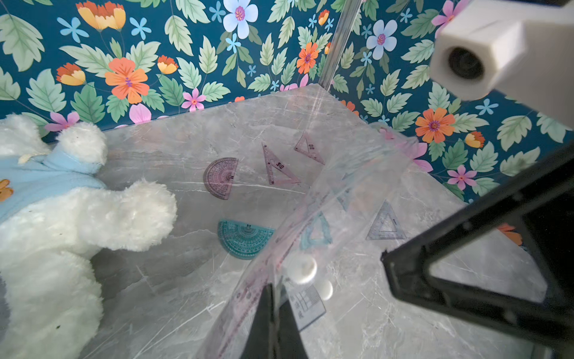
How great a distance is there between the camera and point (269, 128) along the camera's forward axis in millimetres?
513

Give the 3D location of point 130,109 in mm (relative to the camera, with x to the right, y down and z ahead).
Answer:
(-318, -145, 434)

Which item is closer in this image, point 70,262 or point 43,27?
point 70,262

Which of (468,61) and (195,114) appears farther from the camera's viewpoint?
(195,114)

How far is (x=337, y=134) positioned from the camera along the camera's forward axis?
21.88 inches

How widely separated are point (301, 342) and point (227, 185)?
342 millimetres

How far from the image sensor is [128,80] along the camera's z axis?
40.0 cm

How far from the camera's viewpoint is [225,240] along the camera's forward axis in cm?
32.3

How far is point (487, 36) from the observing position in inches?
3.22

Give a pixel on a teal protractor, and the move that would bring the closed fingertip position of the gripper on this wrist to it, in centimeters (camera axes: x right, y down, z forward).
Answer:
(242, 239), offset (-5.7, 4.0, 23.4)

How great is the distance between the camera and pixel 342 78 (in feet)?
2.31

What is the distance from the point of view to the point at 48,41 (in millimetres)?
308

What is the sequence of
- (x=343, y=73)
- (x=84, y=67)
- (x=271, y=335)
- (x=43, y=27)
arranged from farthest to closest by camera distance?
(x=343, y=73) → (x=84, y=67) → (x=43, y=27) → (x=271, y=335)

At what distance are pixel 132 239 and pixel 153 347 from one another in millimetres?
125

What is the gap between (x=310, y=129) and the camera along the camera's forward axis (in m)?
0.55

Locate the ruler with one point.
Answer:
[245, 294]

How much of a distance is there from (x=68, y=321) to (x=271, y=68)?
608 millimetres

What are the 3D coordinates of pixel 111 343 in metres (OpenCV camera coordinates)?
(-0.190, 0.174, 0.228)

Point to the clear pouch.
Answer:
(341,192)

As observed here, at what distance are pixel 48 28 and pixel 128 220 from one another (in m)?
0.33

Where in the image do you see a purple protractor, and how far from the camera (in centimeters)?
(220, 176), 39.5 centimeters
